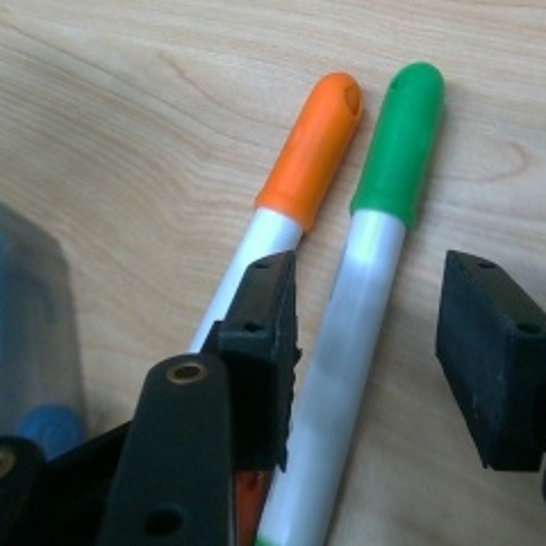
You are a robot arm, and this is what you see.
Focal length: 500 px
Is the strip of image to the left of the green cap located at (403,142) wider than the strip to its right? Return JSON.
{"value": "yes"}
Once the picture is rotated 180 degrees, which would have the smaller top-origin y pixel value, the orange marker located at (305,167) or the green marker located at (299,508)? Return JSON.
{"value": "the green marker"}
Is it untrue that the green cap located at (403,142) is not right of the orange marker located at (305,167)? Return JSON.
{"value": "yes"}
